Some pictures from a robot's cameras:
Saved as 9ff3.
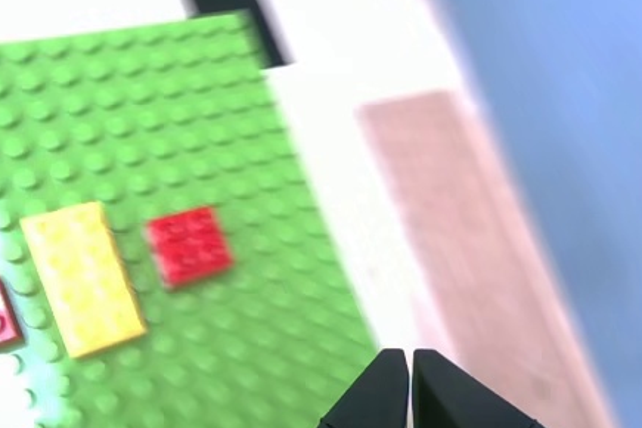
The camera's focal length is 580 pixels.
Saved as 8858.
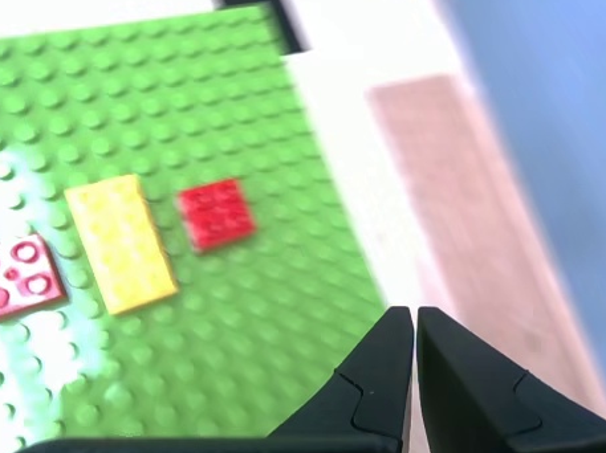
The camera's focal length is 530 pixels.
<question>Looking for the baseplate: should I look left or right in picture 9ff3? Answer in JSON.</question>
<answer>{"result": "left"}</answer>
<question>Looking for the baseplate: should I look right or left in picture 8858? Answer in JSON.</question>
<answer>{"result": "left"}</answer>
